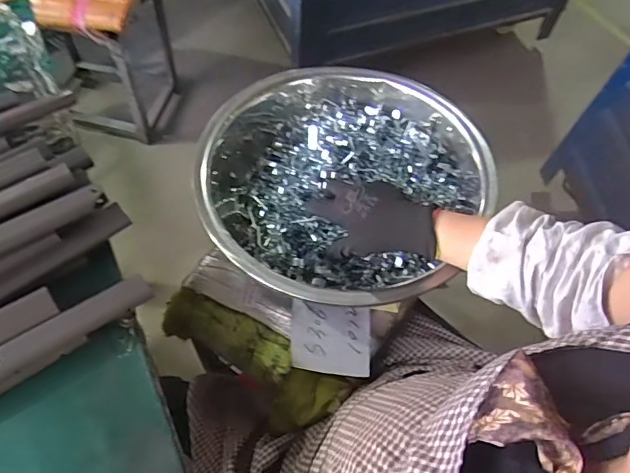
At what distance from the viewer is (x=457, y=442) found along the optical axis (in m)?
0.259

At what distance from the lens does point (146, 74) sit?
5.488ft

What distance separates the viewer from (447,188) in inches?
27.11

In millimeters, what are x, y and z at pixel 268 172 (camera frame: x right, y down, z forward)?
(-68, -94, 721)

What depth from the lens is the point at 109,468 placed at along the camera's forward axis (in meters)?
0.412

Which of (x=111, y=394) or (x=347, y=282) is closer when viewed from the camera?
(x=111, y=394)

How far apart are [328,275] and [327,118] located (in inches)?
10.25

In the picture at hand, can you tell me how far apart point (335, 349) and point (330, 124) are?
0.318 metres

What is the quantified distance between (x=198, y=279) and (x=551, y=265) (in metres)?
0.434

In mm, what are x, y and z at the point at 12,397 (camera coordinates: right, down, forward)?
(-264, 140, 426)

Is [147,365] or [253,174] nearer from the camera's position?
[147,365]

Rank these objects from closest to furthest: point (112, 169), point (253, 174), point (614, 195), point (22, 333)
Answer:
point (22, 333), point (253, 174), point (614, 195), point (112, 169)

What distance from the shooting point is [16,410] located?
0.422m

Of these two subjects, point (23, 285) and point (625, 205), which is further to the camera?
point (625, 205)

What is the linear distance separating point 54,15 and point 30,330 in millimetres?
1010

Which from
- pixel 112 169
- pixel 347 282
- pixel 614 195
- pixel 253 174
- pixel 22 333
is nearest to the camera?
pixel 22 333

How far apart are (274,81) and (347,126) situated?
131 mm

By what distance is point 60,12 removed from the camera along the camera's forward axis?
1.164 metres

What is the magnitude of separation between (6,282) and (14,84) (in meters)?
0.327

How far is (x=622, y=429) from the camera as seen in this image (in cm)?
23.9

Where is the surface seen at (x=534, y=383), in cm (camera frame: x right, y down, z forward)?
(11.0, 7.4, 24.6)

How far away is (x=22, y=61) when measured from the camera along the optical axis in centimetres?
67.0

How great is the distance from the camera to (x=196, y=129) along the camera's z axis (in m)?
1.815
